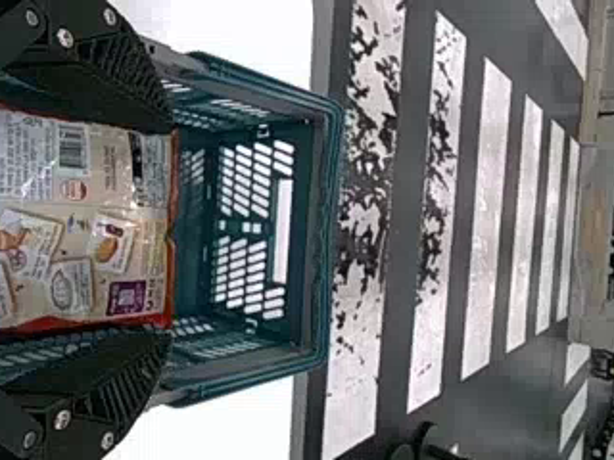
(1) Which one's nearer, the spot at pixel 213,253 or the printed snack bag at 100,225? Format: JSON
Solution: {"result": "printed snack bag at 100,225"}
(2) how far apart the crate at 298,355 and the printed snack bag at 100,225
(in mm) A rough figure will do. Format: JSON
Solution: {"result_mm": 171}
(3) Range to the spot at pixel 188,253, in mm? A rough figure will do. Format: JSON
Solution: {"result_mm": 412}
(4) Work out whether the crate at 298,355 or the spot at pixel 206,443 is the more distant one. Format: JSON
Solution: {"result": "spot at pixel 206,443"}
(5) Is the spot at pixel 611,409 nearer to the camera than the spot at pixel 449,359, or the other way round? Format: JSON
Solution: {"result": "spot at pixel 449,359"}
(6) what is distance of the spot at pixel 513,411 to the camera
(in mm) A rough figure will do. Format: JSON
Solution: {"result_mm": 3825}
(7) How far do you reckon the spot at pixel 449,359 is from the spot at pixel 611,409, in mm? A rough figure will do. Format: JSON
Solution: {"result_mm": 9831}
(8) What distance is the spot at pixel 524,98 from the camera at, in mm? A rough figure will do. Format: JSON
Solution: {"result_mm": 3451}
